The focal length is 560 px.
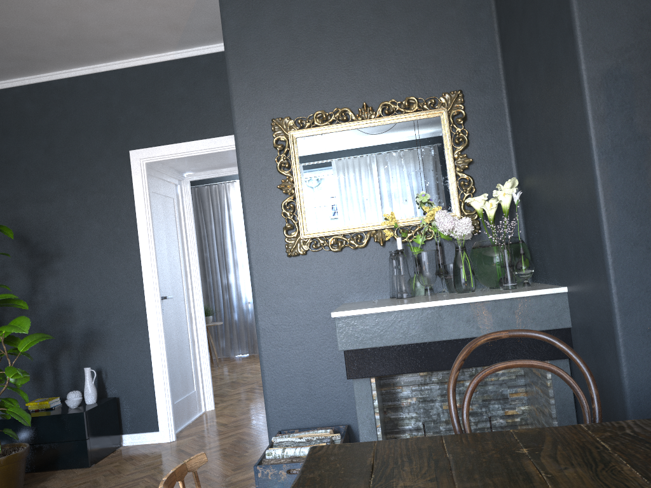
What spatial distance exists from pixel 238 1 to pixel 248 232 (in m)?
1.31

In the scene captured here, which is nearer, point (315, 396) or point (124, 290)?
point (315, 396)

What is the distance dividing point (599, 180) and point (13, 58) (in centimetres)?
415

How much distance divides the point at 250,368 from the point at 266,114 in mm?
5019

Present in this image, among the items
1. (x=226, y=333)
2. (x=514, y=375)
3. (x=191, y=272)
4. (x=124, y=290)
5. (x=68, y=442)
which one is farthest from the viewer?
(x=226, y=333)

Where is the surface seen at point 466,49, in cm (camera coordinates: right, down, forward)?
(76, -109, 302)

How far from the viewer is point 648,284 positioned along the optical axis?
1.85 meters

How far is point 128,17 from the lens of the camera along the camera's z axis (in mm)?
3773

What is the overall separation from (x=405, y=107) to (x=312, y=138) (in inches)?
20.8

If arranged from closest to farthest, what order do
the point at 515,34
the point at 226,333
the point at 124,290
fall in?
the point at 515,34
the point at 124,290
the point at 226,333

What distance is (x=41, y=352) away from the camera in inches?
177

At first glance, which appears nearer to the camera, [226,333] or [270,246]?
[270,246]

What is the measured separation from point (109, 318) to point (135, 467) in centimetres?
121

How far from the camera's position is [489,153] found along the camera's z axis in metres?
2.99

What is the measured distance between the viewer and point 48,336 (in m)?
3.55

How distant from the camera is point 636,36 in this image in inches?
73.5

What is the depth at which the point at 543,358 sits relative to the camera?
237 centimetres

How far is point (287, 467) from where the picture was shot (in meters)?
2.50

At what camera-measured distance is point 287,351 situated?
310cm

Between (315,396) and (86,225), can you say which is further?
(86,225)

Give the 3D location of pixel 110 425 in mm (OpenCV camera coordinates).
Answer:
(-1604, 1290, 4215)

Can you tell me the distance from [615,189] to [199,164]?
3.78 m

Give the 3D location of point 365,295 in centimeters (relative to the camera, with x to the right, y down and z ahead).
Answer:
(22, 23, 306)
